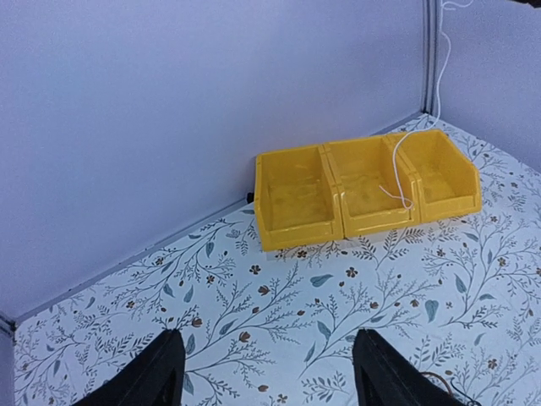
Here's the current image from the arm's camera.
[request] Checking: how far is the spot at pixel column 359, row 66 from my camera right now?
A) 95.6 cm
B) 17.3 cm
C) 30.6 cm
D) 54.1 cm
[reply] D
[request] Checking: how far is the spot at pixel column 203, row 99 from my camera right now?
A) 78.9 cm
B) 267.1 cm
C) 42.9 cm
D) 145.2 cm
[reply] C
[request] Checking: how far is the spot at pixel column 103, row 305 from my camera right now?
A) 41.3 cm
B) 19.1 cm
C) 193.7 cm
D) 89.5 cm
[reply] A
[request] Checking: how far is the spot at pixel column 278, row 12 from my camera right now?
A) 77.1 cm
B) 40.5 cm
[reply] B
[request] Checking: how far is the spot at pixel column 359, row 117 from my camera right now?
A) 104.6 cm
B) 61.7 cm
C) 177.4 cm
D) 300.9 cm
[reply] B
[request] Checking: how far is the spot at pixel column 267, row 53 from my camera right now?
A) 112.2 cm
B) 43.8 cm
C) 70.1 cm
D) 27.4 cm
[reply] B
